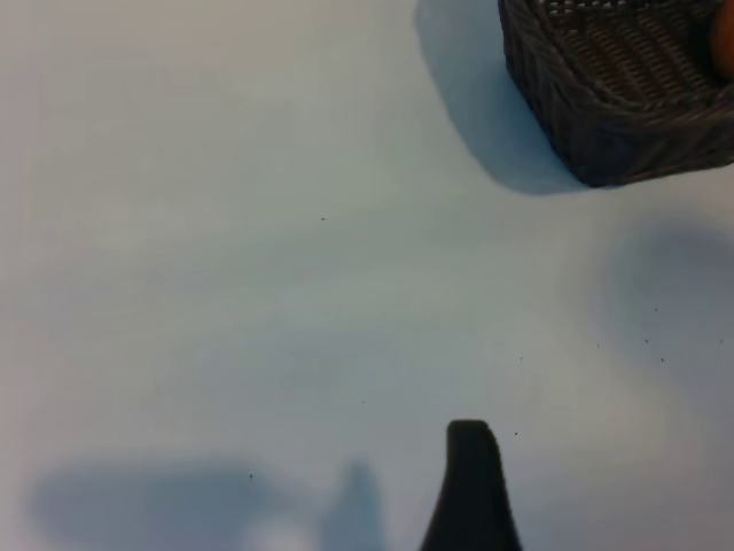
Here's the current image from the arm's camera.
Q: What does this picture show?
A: A pale, mostly bare surface with small dark specks, part of a dark woven basket holding something orange at the top right, and a dark, blurry gripper finger at the bottom.
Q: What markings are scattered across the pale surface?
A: Small dark specks
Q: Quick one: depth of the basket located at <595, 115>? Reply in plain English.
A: The depth is 33.3 centimeters.
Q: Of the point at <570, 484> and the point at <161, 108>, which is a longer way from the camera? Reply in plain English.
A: The point at <161, 108> lies farther out.
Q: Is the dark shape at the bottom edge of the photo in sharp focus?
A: No, it looks blurry.
